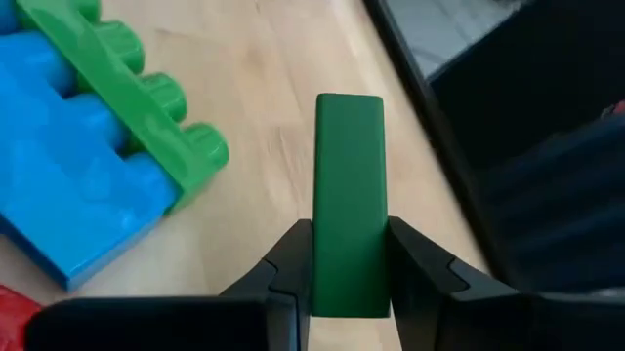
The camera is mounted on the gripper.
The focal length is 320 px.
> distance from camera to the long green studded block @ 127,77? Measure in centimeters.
Measured from the camera, the long green studded block @ 127,77 is 13.4 cm away.
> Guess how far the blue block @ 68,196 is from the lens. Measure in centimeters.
From where the picture was taken, the blue block @ 68,196 is about 10.5 cm away.
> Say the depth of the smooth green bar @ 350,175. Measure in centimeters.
The camera is separated from the smooth green bar @ 350,175 by 10.6 cm.
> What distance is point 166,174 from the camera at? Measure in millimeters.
Point 166,174 has a depth from the camera of 128 mm.
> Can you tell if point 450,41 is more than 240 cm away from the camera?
Yes.
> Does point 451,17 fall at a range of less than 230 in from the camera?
Yes.
